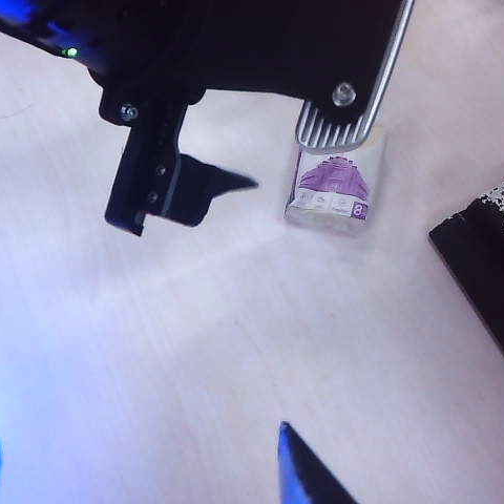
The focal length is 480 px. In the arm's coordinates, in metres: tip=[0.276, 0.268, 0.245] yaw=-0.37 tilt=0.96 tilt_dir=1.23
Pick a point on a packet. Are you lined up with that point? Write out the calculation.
Packet: pixel (330, 189)
Going straight down, the gripper lands at: (186, 451)
Error right in the picture ≈ 0.091 m
Error up in the picture ≈ 0.160 m
Picture right, in the arm's axes = (cos(yaw), sin(yaw)) = (cos(-0.37), sin(-0.37)) = (0.932, -0.362)
Picture up, in the arm's axes = (-sin(yaw), cos(yaw)) = (0.362, 0.932)
Move = error right × picture right + error up × picture up = 0.091 × (0.932, -0.362) + 0.160 × (0.362, 0.932) = (0.143, 0.116) m
Target = tip + move = (0.276, 0.268) + (0.143, 0.116) = (0.419, 0.384) m
Distance to move = √(0.143² + 0.116²) = 0.184 m
Lined up (within 0.02 m)? 0.184 ≥ 0.02, so no
